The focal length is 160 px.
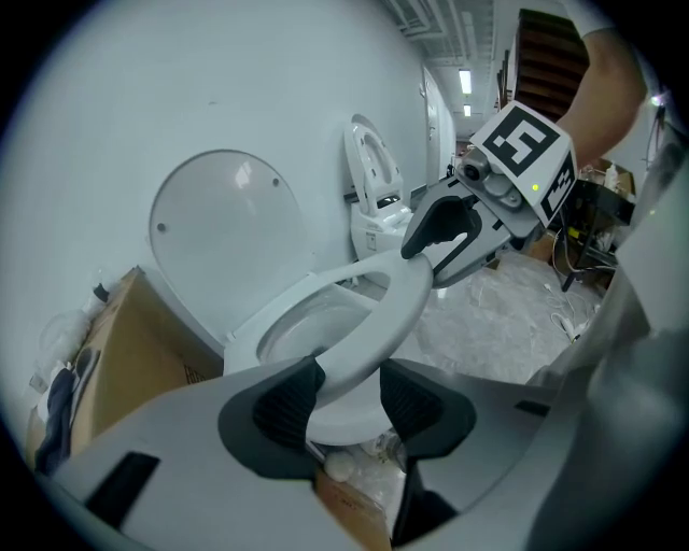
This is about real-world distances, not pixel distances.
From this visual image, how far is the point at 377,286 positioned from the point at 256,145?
969 millimetres

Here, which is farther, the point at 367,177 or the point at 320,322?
the point at 367,177

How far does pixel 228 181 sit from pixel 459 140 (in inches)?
334.00

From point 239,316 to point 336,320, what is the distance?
0.931 ft

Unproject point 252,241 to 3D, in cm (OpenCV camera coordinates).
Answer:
(-22.6, -8.4, 35.1)

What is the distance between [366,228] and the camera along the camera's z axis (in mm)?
854

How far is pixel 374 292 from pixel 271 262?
2.437 ft

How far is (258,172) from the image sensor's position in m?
0.32

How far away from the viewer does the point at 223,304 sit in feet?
1.05

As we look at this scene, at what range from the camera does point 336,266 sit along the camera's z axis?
1016mm

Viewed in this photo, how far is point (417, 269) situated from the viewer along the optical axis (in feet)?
0.59

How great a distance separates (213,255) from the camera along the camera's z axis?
288 millimetres

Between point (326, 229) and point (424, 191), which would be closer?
point (326, 229)

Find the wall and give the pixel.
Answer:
[280,76]

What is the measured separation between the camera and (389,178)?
2.866 ft

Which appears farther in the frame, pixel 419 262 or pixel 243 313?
pixel 243 313

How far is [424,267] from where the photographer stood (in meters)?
0.17

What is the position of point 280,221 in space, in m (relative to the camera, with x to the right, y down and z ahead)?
(-0.175, -0.145, 0.394)
